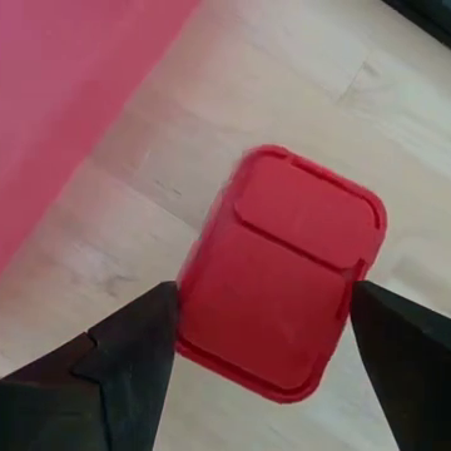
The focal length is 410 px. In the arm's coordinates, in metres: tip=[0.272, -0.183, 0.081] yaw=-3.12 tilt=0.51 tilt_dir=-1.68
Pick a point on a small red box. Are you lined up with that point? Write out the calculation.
Small red box: pixel (278, 291)
Spot straight below the gripper: (263, 295)
Offset right in the picture ~ 0.004 m
Offset up in the picture ~ 0.002 m
Picture right, in the arm's axes = (cos(yaw), sin(yaw)) = (cos(-3.12), sin(-3.12)) = (-1.000, -0.022)
Picture up, in the arm's axes = (-sin(yaw), cos(yaw)) = (0.022, -1.000)
Move = offset right * picture right + offset up * picture up = 0.004 * (-1.000, -0.022) + 0.002 * (0.022, -1.000) = (-0.004, -0.002) m
Goal = tip + move = (0.272, -0.183) + (-0.004, -0.002) = (0.268, -0.185) m
Length of the move = sqrt((-0.004)**2 + (-0.002)**2) = 0.004 m
Lined up (within 0.02 m)? 0.004 < 0.02, so yes
